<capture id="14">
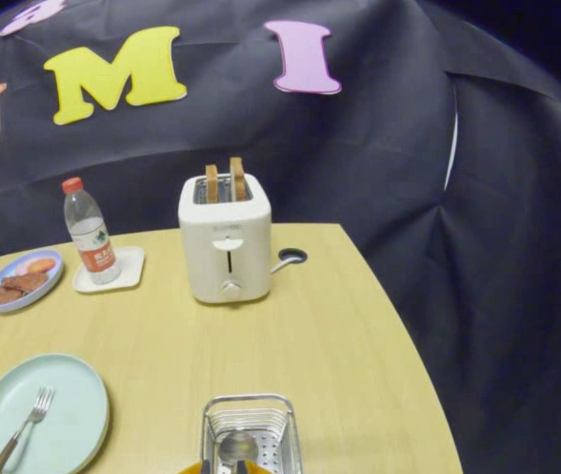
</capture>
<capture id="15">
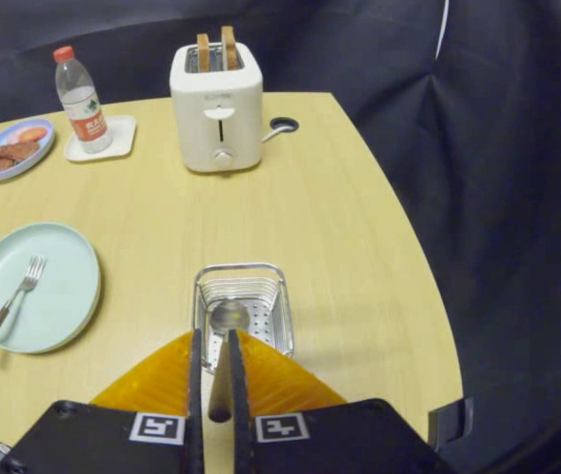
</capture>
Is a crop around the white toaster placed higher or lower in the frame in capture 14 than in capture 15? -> lower
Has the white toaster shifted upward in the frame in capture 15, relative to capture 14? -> yes
